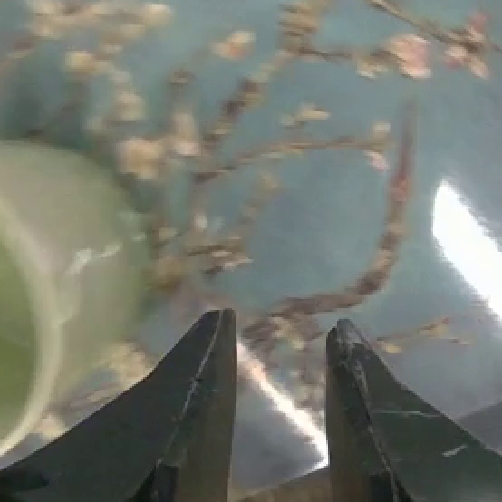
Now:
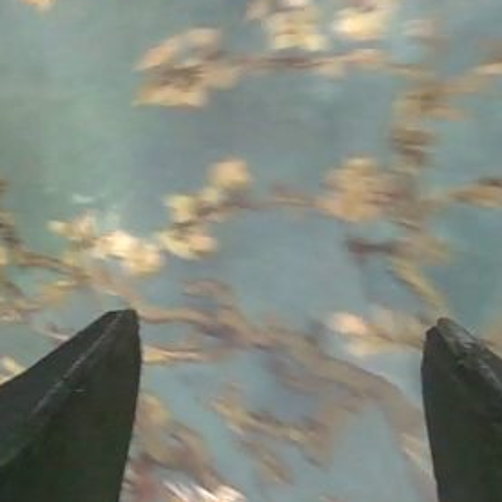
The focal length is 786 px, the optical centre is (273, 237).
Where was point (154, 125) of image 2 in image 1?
out of view
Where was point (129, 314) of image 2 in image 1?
on the gripper
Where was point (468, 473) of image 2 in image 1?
on the gripper
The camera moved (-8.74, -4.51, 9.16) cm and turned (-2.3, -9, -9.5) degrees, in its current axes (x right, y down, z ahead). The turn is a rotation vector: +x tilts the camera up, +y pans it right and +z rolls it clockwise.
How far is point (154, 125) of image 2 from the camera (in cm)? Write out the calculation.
Same point in image 1: out of view, so can't triangulate
Depth by eye ≈ 22.8 cm
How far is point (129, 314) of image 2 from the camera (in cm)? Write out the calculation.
Same point in image 1: it moves with the camera, so can't triangulate
Depth by eye ≈ 14.3 cm
